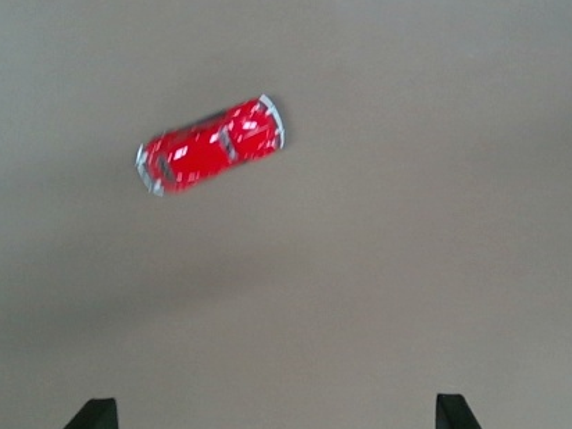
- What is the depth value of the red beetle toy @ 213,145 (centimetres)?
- approximately 42 centimetres
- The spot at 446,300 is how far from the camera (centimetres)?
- approximately 50 centimetres
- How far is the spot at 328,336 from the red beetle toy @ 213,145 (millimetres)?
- approximately 211 millimetres
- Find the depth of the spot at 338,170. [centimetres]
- approximately 45 centimetres
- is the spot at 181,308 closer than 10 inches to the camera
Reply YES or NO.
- NO
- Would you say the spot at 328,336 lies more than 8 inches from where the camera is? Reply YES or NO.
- YES
